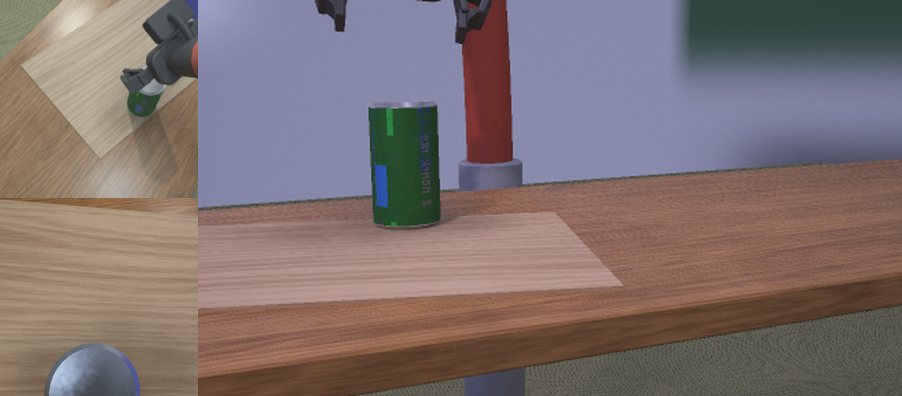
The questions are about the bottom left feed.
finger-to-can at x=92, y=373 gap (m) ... 0.07
